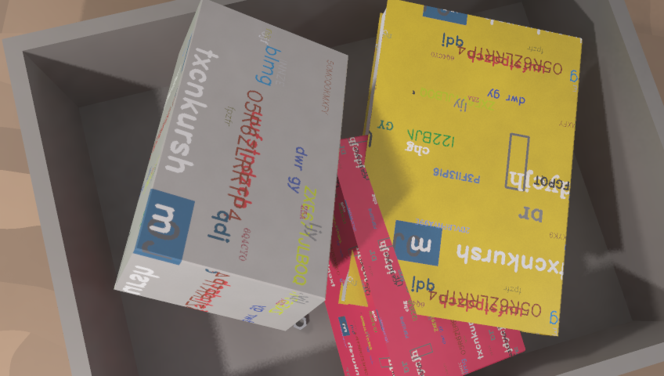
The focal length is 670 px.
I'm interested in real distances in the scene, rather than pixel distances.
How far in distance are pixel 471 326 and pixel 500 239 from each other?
0.058 metres

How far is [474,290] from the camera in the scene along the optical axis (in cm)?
42.0

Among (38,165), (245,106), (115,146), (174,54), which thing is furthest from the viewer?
(115,146)

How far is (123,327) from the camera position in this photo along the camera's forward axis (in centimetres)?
49.1

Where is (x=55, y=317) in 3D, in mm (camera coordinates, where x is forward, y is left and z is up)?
(507, 208, -97)

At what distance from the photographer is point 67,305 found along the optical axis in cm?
39.3

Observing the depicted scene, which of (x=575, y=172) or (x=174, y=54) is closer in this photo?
(x=174, y=54)

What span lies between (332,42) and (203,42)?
0.605 ft

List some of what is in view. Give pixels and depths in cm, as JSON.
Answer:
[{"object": "box", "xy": [241, 175], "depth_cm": 35.4}, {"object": "book", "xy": [472, 164], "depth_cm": 43.4}]

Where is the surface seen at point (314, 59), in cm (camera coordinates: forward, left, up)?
(41.6, 1.1, 7.9)

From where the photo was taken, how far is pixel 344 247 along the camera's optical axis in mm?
421

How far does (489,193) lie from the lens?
0.432 metres

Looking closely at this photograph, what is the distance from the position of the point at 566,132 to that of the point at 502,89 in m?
0.052

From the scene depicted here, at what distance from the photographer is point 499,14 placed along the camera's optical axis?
0.575m

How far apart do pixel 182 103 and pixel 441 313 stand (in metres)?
0.199

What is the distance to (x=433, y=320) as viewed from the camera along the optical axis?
41.6 cm

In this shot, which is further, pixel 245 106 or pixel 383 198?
pixel 383 198

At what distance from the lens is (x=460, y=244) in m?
0.424
